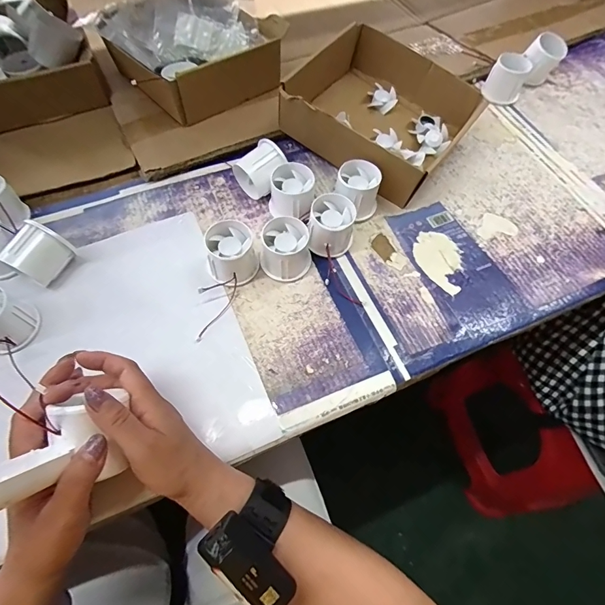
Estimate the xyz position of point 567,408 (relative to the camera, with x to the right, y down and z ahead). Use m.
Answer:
(0.407, 0.162, 0.587)

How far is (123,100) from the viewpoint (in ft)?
1.81

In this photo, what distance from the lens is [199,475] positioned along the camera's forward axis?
11.49 inches

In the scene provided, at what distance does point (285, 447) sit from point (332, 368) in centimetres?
12.6

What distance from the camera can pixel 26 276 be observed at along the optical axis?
40.2cm

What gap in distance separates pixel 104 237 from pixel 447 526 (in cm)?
102.0

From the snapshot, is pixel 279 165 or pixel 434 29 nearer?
pixel 279 165

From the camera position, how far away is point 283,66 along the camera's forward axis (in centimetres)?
62.6

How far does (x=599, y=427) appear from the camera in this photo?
22.28 inches

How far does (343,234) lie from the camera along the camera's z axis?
0.43 metres

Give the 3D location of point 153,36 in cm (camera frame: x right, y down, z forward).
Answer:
(-20.5, -36.5, 52.6)

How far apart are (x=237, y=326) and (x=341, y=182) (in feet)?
0.69

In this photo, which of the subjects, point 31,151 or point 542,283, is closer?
point 542,283

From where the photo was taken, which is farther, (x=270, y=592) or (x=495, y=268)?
(x=495, y=268)

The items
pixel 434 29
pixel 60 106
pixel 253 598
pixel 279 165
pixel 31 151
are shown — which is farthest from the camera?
pixel 434 29

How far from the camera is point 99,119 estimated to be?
23.54 inches

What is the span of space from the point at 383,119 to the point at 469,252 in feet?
0.79

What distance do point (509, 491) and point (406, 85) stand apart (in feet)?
2.84

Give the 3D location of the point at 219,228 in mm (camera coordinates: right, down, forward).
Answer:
(-89, -80, 410)

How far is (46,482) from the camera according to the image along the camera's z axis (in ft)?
0.83

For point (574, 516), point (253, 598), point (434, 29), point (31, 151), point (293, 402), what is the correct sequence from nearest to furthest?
point (253, 598)
point (293, 402)
point (31, 151)
point (434, 29)
point (574, 516)

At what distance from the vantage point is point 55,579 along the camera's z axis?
0.41 metres

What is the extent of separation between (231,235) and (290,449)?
0.839 ft
